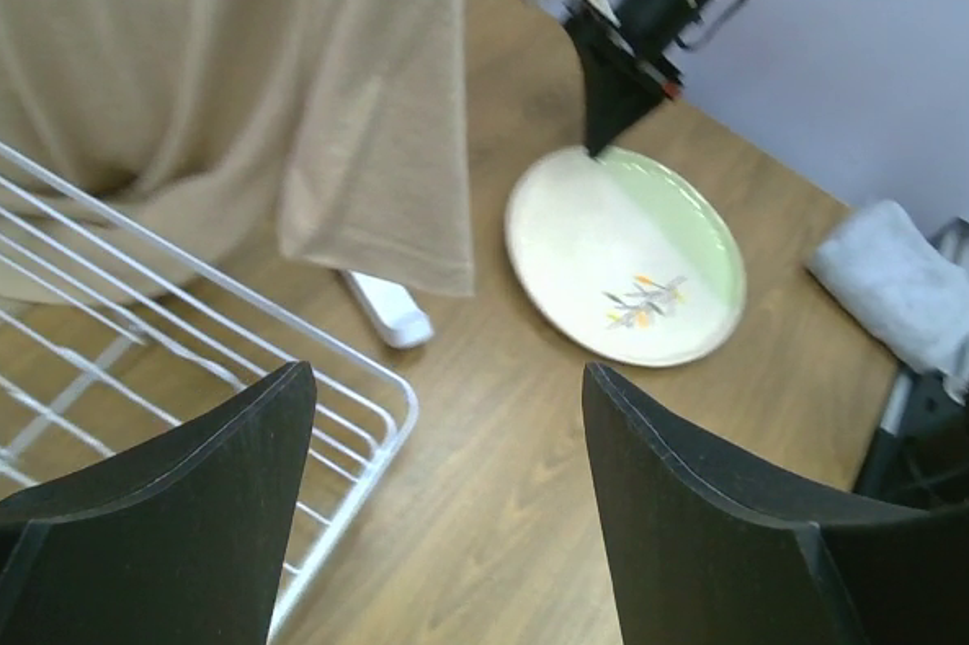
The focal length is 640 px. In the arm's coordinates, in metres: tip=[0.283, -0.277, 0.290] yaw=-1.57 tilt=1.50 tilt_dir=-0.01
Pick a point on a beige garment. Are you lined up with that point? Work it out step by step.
Beige garment: at (219, 64)
Where the gripper would land if lowered straight down: (363, 602)
Gap right in the picture ≈ -0.095 m
Gap up in the picture ≈ 0.170 m
Picture right, in the arm's axes = (cos(yaw), sin(yaw)) = (cos(-1.57), sin(-1.57)) = (0.001, -1.000)
Picture up, in the arm's axes = (-sin(yaw), cos(yaw)) = (1.000, 0.001)
Move = gap right * picture right + gap up * picture up = -0.095 * (0.001, -1.000) + 0.170 * (1.000, 0.001) = (0.170, 0.095) m
Goal = tip + move = (0.283, -0.277) + (0.170, 0.095) = (0.453, -0.182) m
Distance to move = sqrt(0.170^2 + 0.095^2) = 0.195 m
Lined up (within 0.02 m)? 0.195 >= 0.02, so no
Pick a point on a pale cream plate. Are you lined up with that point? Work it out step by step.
Pale cream plate: at (623, 255)
Where the gripper would land if lowered straight down: (363, 602)
Gap right in the picture ≈ 0.190 m
Gap up in the picture ≈ 0.277 m
Picture right, in the arm's axes = (cos(yaw), sin(yaw)) = (cos(-1.57), sin(-1.57)) = (0.001, -1.000)
Picture up, in the arm's axes = (-sin(yaw), cos(yaw)) = (1.000, 0.001)
Move = gap right * picture right + gap up * picture up = 0.190 * (0.001, -1.000) + 0.277 * (1.000, 0.001) = (0.277, -0.190) m
Goal = tip + move = (0.283, -0.277) + (0.277, -0.190) = (0.560, -0.467) m
Distance to move = sqrt(0.277^2 + (-0.190)^2) = 0.336 m
Lined up (within 0.02 m)? 0.336 >= 0.02, so no
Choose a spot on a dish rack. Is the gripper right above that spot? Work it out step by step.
Dish rack: at (74, 379)
Where the gripper would land if lowered straight down: (363, 602)
Gap right in the picture ≈ -0.194 m
Gap up in the picture ≈ 0.120 m
Picture right, in the arm's axes = (cos(yaw), sin(yaw)) = (cos(-1.57), sin(-1.57)) = (0.001, -1.000)
Picture up, in the arm's axes = (-sin(yaw), cos(yaw)) = (1.000, 0.001)
Move = gap right * picture right + gap up * picture up = -0.194 * (0.001, -1.000) + 0.120 * (1.000, 0.001) = (0.120, 0.194) m
Goal = tip + move = (0.283, -0.277) + (0.120, 0.194) = (0.403, -0.083) m
Distance to move = sqrt(0.120^2 + 0.194^2) = 0.228 m
Lined up (within 0.02 m)? 0.228 >= 0.02, so no
